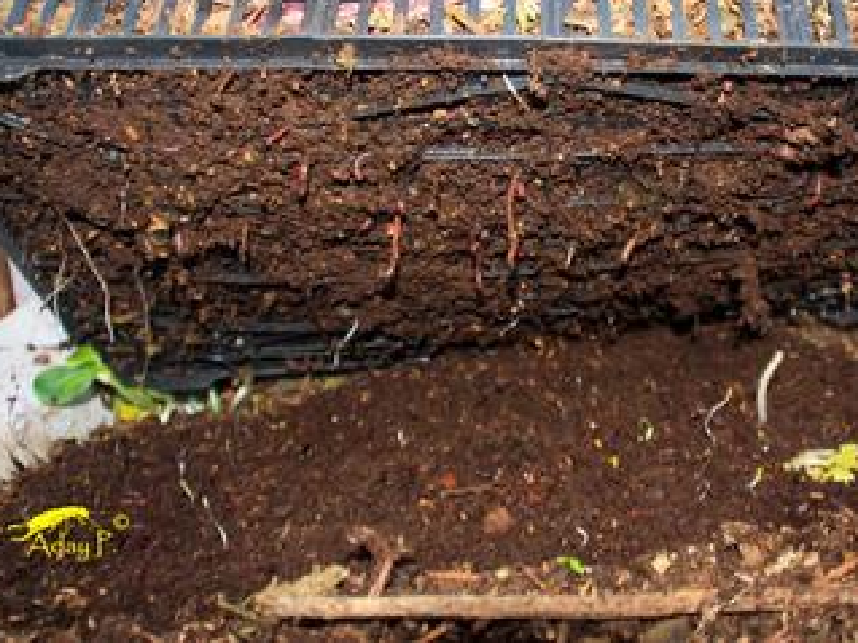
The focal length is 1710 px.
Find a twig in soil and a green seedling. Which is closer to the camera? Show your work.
Twig in soil: pixel (665, 598), depth ≈ 56.7 cm
Green seedling: pixel (90, 380), depth ≈ 65.1 cm
Depths: 56.7 < 65.1
Closer: twig in soil
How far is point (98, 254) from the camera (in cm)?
60.2
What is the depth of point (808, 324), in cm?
70.5
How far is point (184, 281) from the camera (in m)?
0.60
